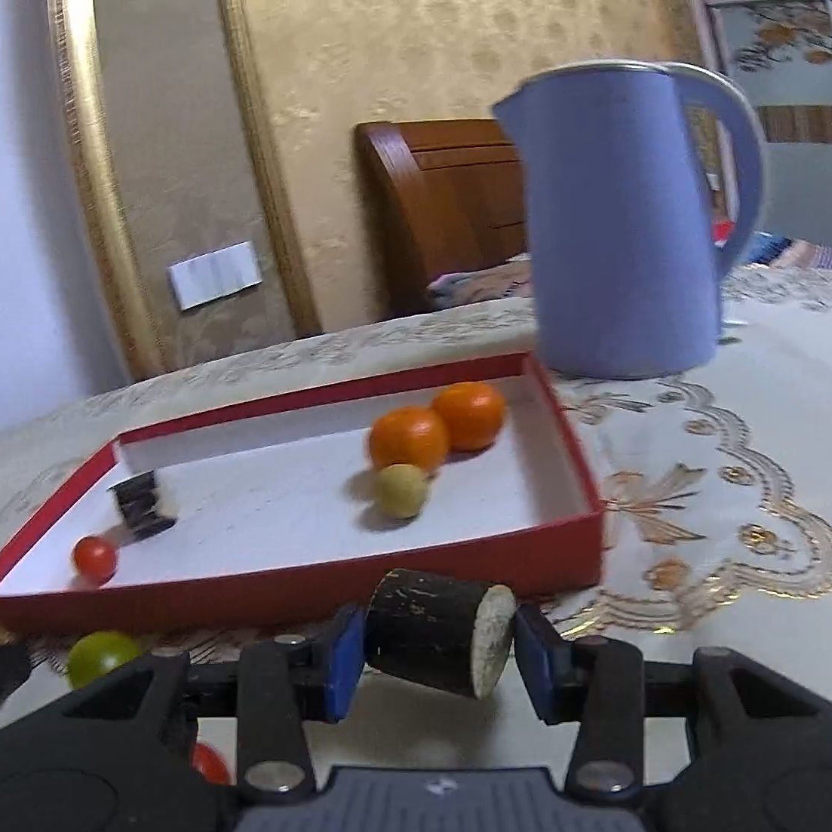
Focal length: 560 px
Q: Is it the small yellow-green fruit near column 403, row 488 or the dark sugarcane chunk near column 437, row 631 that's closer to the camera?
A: the dark sugarcane chunk
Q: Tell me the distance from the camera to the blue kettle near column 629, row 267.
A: 357 mm
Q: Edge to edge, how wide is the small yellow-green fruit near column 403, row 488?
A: 26 mm
